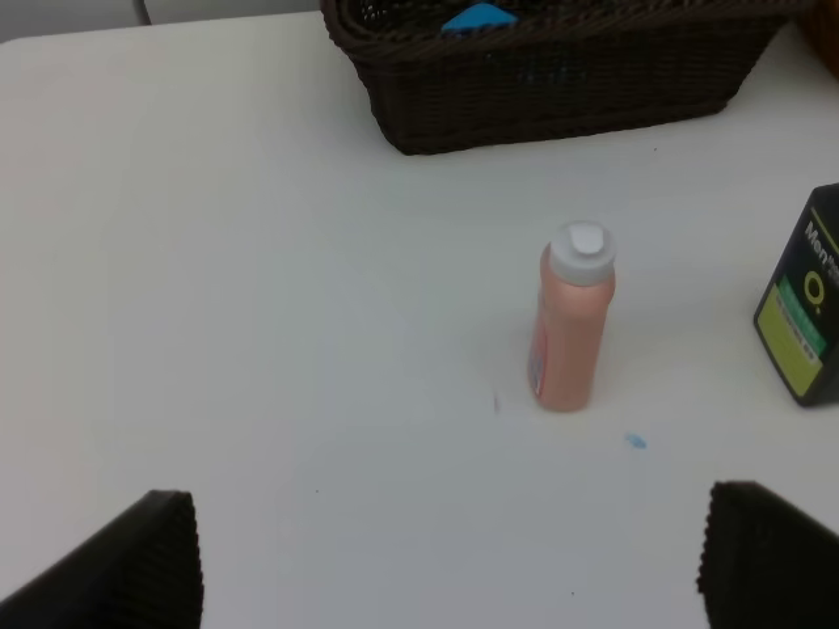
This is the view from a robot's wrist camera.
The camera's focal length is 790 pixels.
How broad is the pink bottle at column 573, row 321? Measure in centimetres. approximately 3 cm
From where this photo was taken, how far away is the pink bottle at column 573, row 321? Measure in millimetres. approximately 358 mm
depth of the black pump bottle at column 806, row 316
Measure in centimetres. approximately 39 cm
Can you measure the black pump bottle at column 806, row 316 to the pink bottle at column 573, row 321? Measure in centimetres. approximately 12 cm
